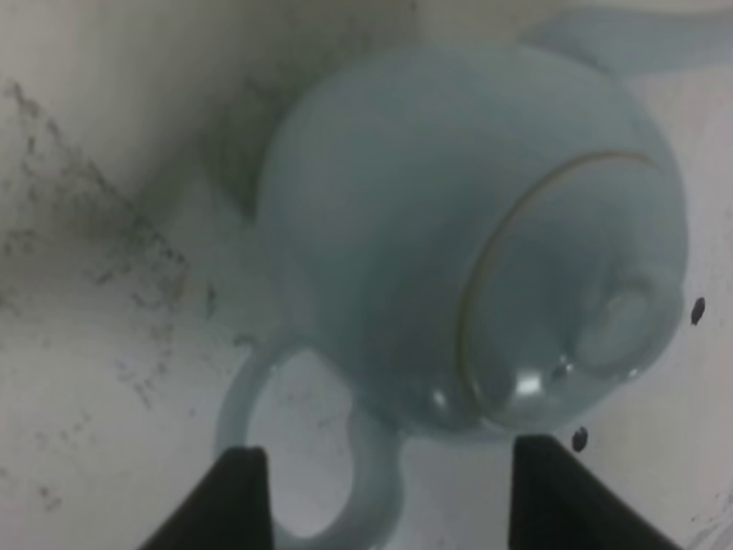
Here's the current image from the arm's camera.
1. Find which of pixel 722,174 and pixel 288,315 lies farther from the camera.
pixel 722,174
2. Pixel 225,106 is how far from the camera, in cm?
15.6 centimeters
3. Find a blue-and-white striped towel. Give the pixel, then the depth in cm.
no blue-and-white striped towel visible
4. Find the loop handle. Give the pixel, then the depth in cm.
314,490, 21.2 centimeters
